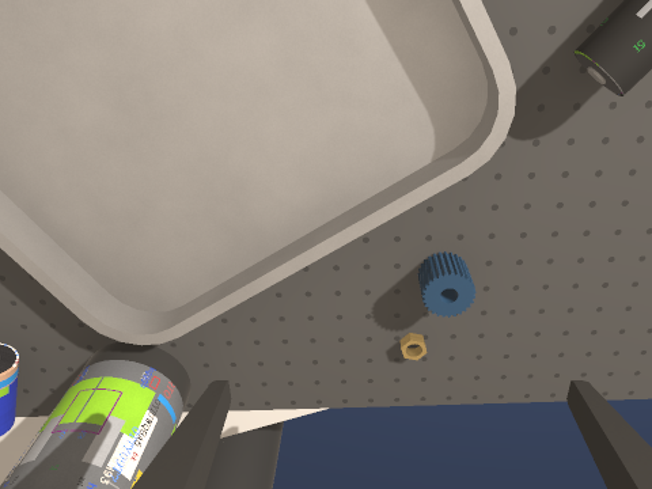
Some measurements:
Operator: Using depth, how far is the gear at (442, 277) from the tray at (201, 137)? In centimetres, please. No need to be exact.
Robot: 12 cm
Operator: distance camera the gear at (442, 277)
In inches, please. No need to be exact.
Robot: 9 in
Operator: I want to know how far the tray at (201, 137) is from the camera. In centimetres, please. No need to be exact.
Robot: 22 cm
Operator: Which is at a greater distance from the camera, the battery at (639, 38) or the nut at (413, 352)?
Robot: The nut
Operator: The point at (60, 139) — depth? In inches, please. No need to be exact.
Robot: 9 in
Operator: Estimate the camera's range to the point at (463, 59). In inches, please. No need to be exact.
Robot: 8 in
